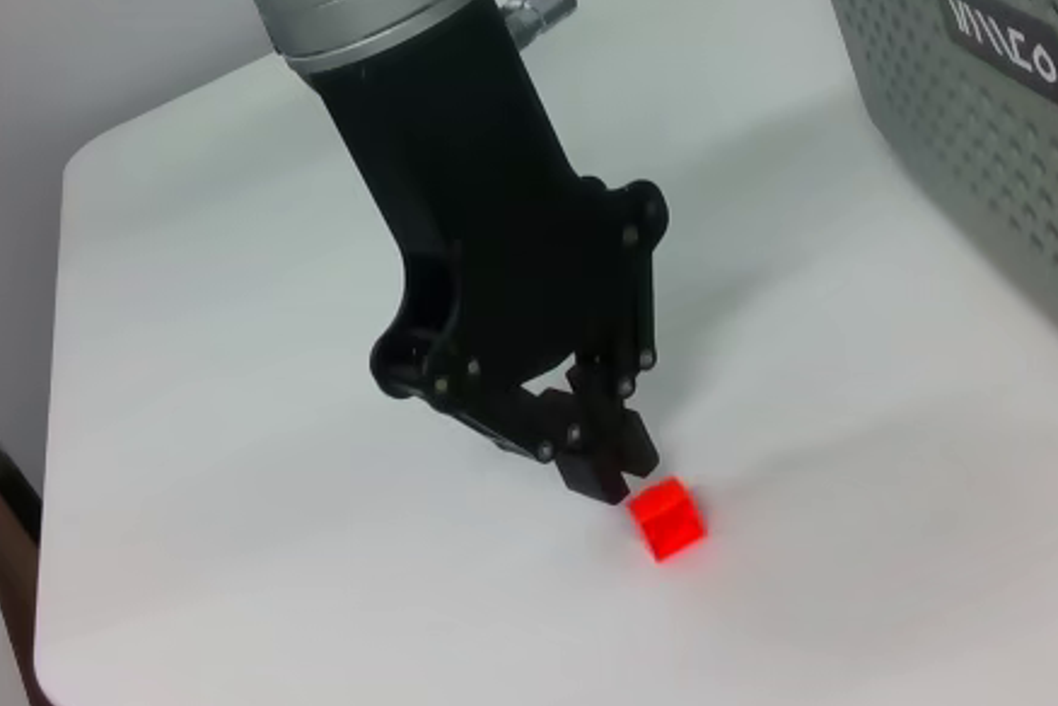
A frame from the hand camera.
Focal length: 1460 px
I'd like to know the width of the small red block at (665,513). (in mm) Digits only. 16
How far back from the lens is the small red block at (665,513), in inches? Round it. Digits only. 16
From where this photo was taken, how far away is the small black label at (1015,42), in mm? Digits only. 337
